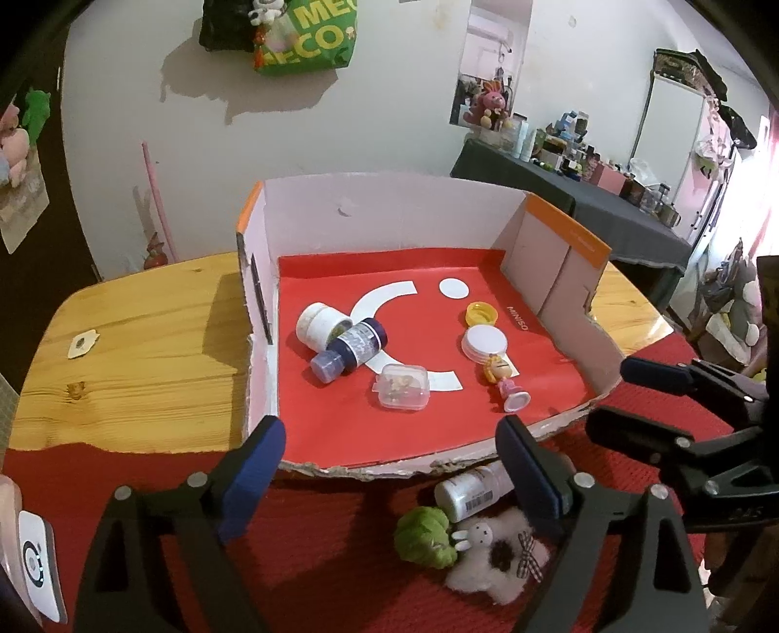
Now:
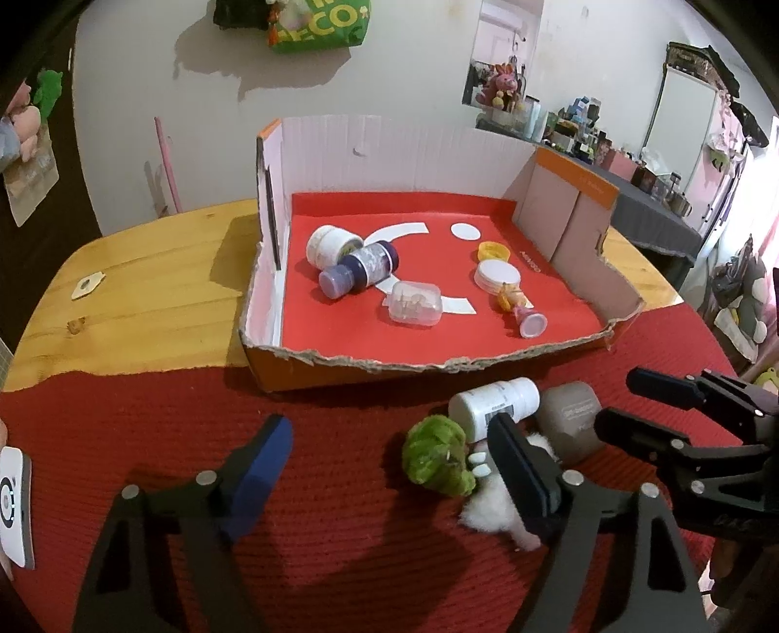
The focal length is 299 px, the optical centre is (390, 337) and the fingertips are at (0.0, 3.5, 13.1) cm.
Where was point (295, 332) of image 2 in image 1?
[291, 420]
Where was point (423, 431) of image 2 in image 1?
[412, 521]
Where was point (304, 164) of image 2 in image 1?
[289, 226]
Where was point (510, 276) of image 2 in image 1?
[497, 344]
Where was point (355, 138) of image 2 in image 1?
[340, 197]
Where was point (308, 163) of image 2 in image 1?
[294, 226]
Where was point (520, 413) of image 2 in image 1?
[499, 494]
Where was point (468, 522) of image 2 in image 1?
[451, 586]
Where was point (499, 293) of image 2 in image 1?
[485, 365]
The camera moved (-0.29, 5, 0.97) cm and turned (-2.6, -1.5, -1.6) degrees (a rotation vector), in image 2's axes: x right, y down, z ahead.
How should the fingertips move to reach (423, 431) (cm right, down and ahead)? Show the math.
Same point in image 1: (412, 521)
Lens distortion: too large to triangulate
Depth by eye ≈ 13.5 cm
Right of the camera ≈ 1.6 cm
Down from the camera ≈ 4.4 cm
From the fingertips = (right, down, depth) - fingertips = (1.6, 4.4, 13.5) - (0.0, 3.5, 13.1) = (1.6, 0.9, 0.4) cm
Between the fingers? maybe
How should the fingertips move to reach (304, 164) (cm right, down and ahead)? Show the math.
Same point in image 1: (289, 226)
Lens distortion: too large to triangulate
Depth by eye ≈ 25.2 cm
Right of the camera ≈ -8.5 cm
Down from the camera ≈ -17.1 cm
From the fingertips = (right, down, depth) - fingertips = (-8.5, -17.1, 25.2) - (0.0, 3.5, 13.1) = (-8.5, -20.6, 12.1) cm
Between the fingers? no
